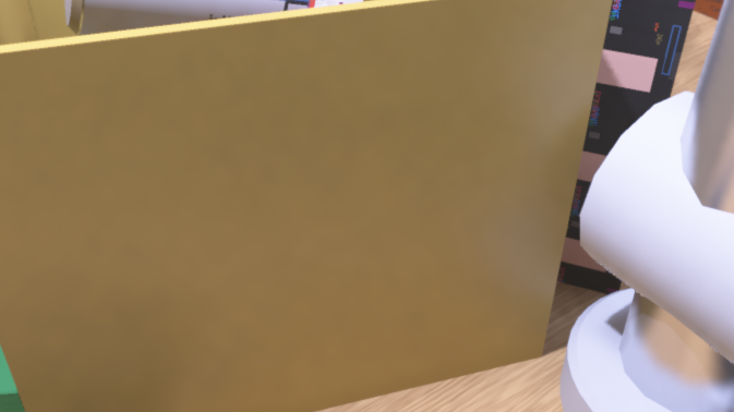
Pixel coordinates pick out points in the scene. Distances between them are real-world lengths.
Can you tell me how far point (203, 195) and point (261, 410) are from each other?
13.8 centimetres

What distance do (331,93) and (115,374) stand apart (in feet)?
0.537

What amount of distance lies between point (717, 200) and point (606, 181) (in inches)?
1.93

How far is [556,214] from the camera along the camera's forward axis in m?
0.403

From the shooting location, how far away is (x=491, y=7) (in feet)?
1.061

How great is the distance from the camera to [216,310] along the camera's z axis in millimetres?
374

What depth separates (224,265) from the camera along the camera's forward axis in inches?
14.19

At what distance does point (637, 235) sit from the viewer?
14.01 inches

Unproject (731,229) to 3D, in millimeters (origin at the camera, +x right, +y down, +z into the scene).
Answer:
(141, 9, 326)

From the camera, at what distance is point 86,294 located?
0.348 meters

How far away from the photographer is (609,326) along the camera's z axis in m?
0.438

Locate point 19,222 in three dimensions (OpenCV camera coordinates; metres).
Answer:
(-0.130, 0.006, 0.319)

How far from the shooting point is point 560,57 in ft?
1.140

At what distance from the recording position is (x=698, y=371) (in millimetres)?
374

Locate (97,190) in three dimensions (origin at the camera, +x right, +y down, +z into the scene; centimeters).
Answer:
(-10.2, -0.6, 32.0)
